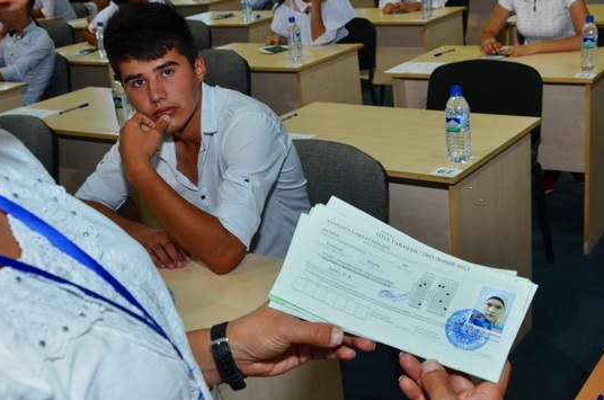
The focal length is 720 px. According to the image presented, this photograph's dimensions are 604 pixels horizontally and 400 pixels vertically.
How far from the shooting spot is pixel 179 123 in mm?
2072

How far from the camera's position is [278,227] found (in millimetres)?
2217

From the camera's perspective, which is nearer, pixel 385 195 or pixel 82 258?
pixel 82 258

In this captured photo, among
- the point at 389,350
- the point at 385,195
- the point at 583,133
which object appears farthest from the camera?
the point at 583,133

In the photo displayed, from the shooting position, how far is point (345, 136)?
9.00ft

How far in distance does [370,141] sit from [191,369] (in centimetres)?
196

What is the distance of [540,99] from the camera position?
291cm

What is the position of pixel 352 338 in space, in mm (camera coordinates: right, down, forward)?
(71, 196, 1018)

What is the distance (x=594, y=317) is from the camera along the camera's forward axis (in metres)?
2.75

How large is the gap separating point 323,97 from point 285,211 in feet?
7.35

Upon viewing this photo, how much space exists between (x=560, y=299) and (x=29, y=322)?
2678mm

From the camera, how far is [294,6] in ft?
16.6

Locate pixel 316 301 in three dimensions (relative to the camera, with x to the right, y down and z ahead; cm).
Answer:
(2, 14, 103)

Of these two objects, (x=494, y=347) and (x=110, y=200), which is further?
(x=110, y=200)

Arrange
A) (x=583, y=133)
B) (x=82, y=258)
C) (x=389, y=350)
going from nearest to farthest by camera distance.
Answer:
(x=82, y=258) < (x=389, y=350) < (x=583, y=133)

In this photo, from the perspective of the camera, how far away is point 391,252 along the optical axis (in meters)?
1.03

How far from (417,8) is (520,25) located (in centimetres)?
165

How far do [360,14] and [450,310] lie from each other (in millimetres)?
5038

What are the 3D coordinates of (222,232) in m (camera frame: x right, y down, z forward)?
(-0.20, 0.08, 1.87)

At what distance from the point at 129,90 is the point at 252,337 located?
1217 millimetres

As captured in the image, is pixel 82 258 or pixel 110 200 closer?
pixel 82 258

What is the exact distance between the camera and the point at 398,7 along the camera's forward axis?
18.7ft

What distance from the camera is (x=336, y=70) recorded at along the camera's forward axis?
438 centimetres
